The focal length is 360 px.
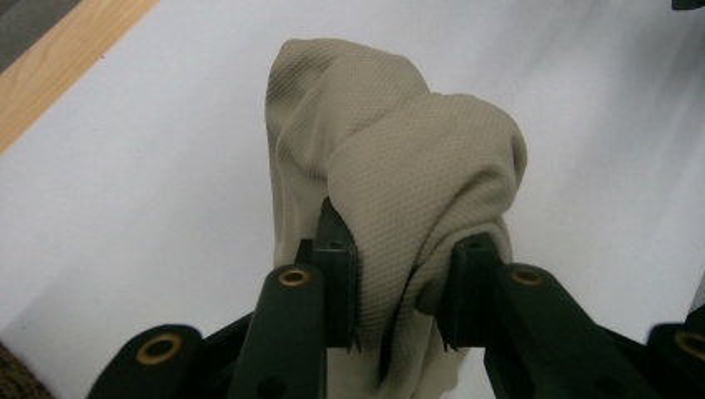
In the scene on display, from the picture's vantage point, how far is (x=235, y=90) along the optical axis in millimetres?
309

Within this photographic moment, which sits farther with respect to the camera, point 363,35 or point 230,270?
point 363,35

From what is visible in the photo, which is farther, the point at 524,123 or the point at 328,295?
the point at 524,123

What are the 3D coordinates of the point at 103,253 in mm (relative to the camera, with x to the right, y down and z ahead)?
(-189, 41, 272)

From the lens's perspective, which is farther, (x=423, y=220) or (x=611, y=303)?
(x=611, y=303)

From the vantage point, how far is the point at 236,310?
0.835ft

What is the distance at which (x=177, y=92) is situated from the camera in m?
0.311

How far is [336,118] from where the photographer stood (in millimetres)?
94

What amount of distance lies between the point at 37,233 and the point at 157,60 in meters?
0.172

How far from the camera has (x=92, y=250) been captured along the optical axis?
27.3 cm

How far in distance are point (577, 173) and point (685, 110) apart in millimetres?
106

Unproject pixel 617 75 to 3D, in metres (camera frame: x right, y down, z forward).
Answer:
(0.219, -0.103, 0.296)

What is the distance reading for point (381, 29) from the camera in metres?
0.321

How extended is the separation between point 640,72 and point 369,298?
0.342 metres

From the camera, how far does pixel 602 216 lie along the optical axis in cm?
26.2

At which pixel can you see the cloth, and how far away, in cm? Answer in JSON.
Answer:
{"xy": [391, 167], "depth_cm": 8.3}

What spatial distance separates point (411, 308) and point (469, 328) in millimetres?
14

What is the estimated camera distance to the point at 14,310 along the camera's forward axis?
26.2 cm
